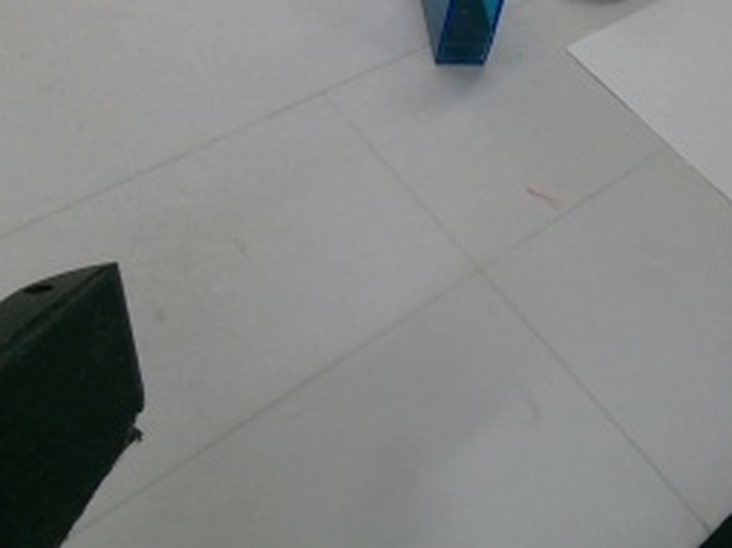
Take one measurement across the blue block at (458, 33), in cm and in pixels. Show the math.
Actual span ~ 2.6 cm
Edges: (427, 33), (494, 33)
Span in pixels = 494 - 427 = 67 px
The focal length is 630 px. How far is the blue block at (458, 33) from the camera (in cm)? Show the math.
Depth = focal length * actual span / span in pixels = 630 * 2.6 / 67 = 24.4 cm
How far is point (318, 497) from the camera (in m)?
0.17
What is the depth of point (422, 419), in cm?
18.5
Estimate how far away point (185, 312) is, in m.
0.19
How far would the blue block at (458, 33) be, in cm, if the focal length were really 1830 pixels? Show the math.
Depth = focal length * actual span / span in pixels = 1830 * 2.6 / 67 = 71.0 cm
